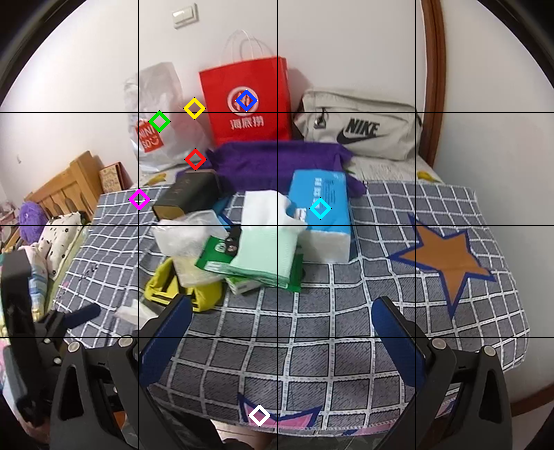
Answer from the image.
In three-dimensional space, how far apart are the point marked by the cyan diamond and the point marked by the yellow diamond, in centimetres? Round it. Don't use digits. Sixty-four centimetres
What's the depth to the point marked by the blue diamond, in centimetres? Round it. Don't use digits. Forty-nine centimetres
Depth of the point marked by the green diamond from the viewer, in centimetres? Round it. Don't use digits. Forty-five centimetres
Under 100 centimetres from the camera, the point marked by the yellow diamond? Yep
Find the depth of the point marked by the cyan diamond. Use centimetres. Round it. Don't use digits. Twenty-seven centimetres
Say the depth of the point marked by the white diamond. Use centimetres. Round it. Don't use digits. Fifteen centimetres
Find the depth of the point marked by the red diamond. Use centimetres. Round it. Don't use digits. Fifty-seven centimetres
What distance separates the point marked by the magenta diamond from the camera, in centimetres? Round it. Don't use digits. Forty-four centimetres
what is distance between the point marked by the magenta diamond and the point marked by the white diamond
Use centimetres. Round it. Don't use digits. Fifty-two centimetres
